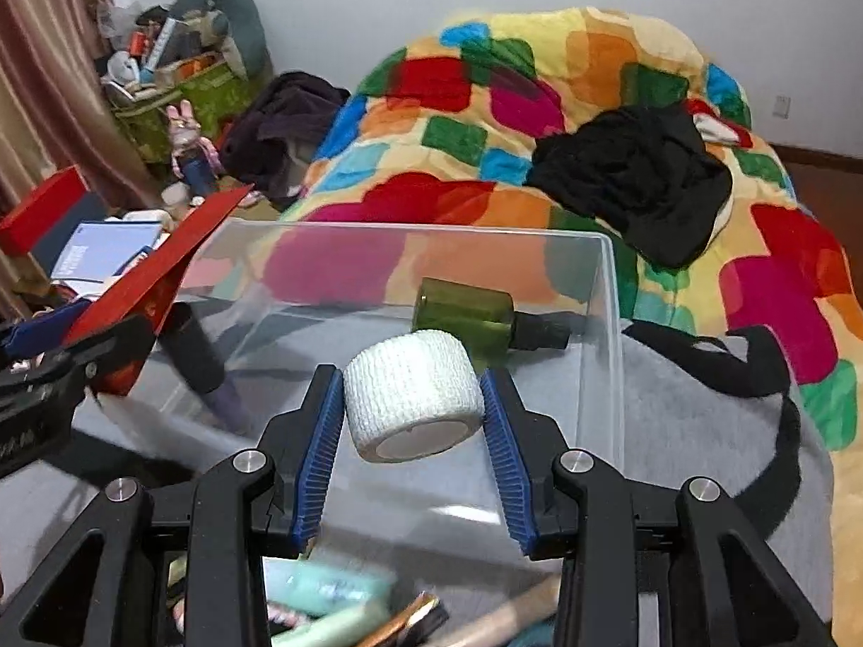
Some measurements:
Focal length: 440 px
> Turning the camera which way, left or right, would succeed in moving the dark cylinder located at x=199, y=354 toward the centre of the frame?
left
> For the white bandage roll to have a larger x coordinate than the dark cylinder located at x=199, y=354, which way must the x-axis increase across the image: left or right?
right
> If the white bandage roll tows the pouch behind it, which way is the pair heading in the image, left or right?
right
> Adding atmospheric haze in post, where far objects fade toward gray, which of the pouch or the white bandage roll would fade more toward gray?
the pouch
